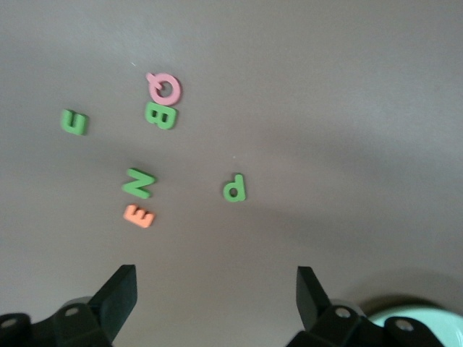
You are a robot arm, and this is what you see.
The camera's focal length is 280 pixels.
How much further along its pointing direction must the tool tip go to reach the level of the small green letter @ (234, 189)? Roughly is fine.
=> About 0.17 m
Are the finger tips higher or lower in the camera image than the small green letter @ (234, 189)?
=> Lower
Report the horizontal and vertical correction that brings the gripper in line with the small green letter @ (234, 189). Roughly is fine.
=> Right by 0.01 m; up by 0.03 m
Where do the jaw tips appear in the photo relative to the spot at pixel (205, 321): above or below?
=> Above
